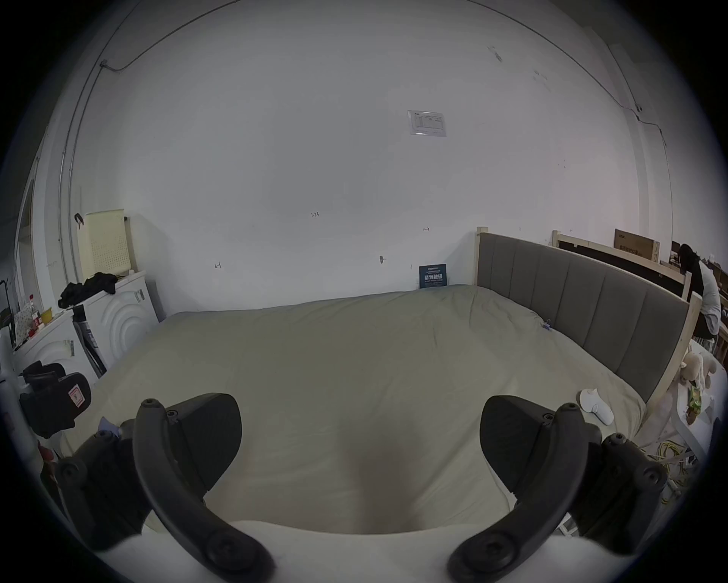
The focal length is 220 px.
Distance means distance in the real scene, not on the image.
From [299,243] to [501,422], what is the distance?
117.0 centimetres

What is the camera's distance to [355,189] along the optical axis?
41.61 inches

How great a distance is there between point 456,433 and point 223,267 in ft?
4.43

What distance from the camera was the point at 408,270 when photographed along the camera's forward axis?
4.048 ft

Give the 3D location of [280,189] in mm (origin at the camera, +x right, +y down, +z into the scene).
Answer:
(-443, -543, 1011)

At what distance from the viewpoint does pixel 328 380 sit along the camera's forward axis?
1.858ft

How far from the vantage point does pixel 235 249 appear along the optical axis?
1083mm

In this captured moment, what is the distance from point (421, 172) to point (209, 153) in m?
1.24

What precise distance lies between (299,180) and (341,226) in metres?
0.34

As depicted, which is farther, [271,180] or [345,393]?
[271,180]

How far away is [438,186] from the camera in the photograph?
1.08 metres

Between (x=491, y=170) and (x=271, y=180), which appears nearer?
(x=271, y=180)

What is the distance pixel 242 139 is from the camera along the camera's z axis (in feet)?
2.88

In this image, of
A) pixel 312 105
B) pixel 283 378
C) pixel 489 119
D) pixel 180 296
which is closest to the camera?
pixel 283 378

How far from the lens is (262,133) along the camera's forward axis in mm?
884

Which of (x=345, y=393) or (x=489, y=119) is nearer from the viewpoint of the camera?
(x=345, y=393)

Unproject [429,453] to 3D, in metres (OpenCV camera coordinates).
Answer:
(0.128, 0.317, 0.335)

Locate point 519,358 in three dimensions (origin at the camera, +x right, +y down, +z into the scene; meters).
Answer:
(0.474, 0.202, 0.526)

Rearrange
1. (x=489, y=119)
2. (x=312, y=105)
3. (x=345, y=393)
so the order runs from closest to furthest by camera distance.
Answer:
(x=345, y=393) < (x=312, y=105) < (x=489, y=119)

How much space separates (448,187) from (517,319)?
2.683 feet

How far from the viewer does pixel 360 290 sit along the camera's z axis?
1.24m

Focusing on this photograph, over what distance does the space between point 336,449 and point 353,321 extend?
0.57m

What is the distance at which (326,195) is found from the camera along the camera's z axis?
105.1 cm
